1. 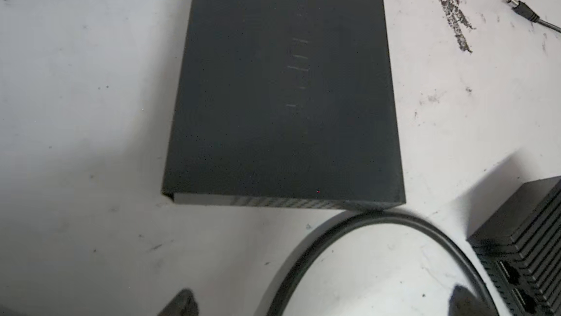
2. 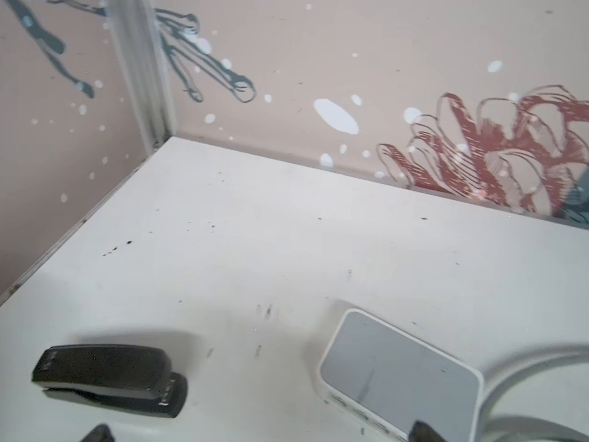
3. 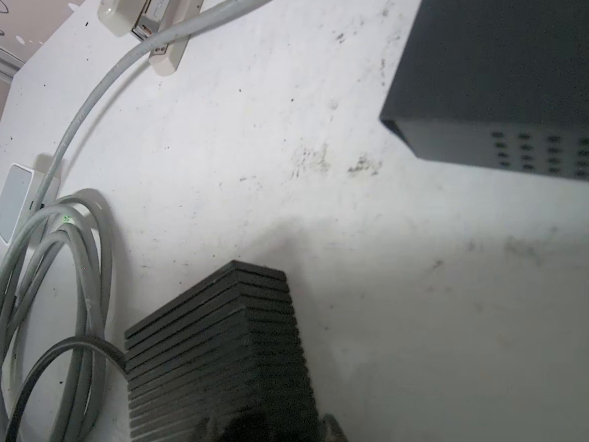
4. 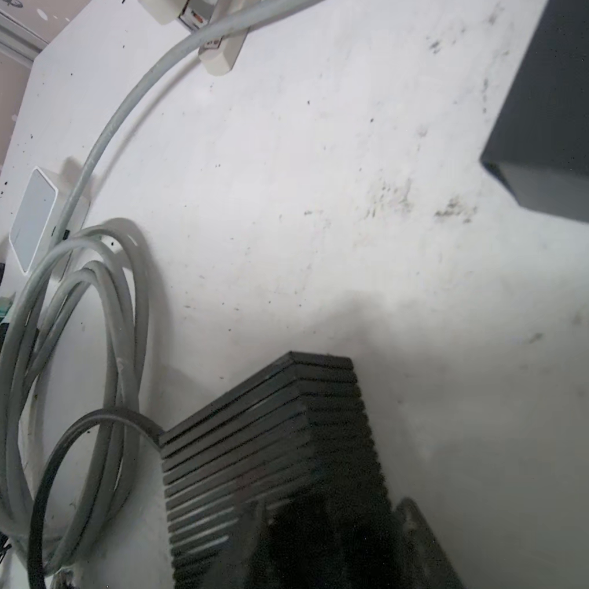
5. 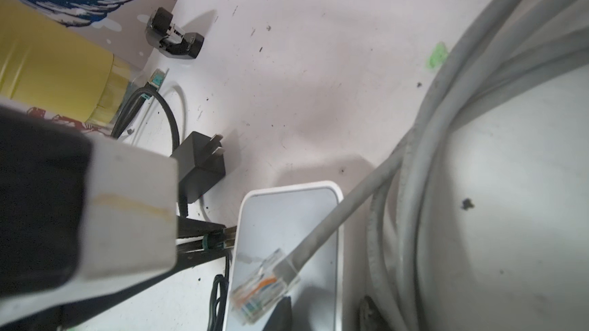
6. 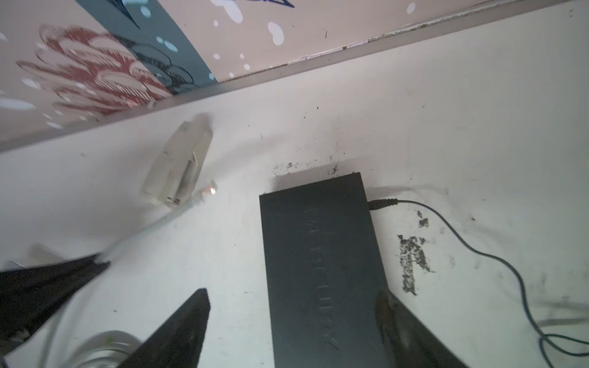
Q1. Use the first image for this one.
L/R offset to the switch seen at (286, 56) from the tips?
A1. 1.5cm to the left

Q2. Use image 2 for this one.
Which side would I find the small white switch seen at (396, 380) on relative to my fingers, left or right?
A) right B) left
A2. A)

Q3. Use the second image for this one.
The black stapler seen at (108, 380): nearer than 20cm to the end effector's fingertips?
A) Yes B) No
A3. A)

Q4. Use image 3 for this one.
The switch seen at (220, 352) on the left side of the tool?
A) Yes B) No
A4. A)

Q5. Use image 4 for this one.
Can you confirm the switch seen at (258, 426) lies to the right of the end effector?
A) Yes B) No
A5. B)

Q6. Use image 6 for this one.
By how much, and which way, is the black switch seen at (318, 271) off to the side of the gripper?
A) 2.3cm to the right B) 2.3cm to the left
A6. A)

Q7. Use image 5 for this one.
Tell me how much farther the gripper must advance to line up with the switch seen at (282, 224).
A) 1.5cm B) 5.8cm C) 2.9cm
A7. C)

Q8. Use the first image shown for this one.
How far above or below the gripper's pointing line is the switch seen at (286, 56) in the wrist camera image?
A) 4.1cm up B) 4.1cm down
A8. A)

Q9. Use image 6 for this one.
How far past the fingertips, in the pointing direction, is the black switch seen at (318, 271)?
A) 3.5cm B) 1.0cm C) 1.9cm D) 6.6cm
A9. D)

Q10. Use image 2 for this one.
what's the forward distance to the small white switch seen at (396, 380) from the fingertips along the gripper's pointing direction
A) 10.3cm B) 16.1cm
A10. A)

